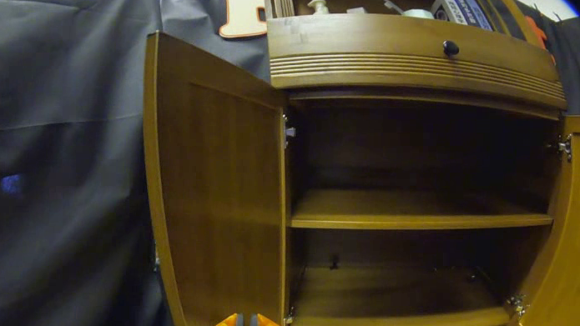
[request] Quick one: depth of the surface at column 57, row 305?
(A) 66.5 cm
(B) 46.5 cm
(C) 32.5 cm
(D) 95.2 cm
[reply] (C) 32.5 cm
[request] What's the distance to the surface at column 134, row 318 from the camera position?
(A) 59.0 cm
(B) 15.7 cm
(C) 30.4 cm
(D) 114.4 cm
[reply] (A) 59.0 cm
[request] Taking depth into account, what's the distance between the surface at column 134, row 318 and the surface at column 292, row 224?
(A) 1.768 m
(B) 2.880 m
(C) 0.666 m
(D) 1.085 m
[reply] (C) 0.666 m
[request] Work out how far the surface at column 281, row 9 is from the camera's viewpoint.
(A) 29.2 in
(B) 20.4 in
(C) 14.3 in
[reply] (B) 20.4 in
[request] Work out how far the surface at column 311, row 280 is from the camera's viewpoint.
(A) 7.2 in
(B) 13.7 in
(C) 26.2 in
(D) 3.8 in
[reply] (C) 26.2 in
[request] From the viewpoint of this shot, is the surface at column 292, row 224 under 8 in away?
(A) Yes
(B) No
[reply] (B) No
